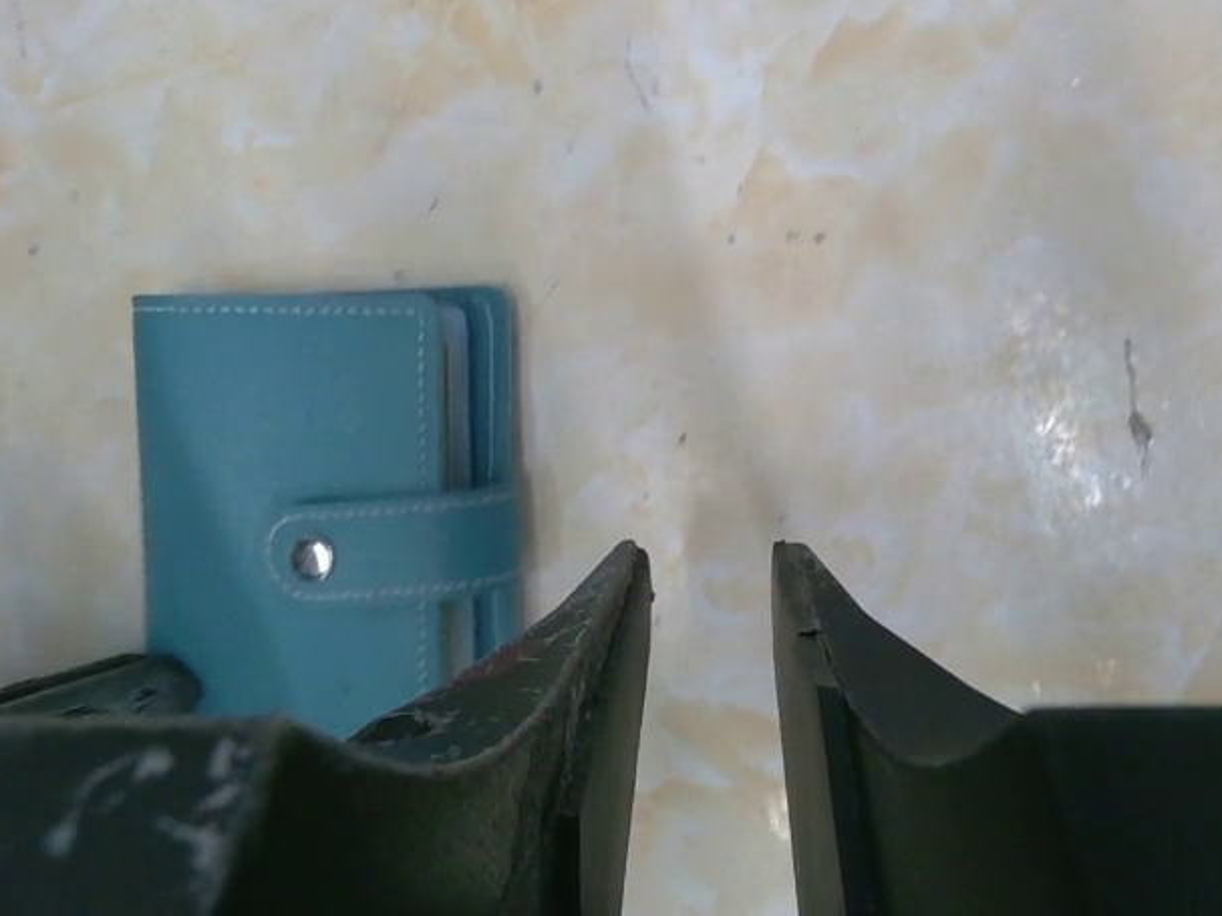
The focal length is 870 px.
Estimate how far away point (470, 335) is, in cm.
18.2
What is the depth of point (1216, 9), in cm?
17.0
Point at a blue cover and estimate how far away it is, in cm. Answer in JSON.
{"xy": [325, 401], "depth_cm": 17.6}
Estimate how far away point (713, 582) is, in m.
0.185
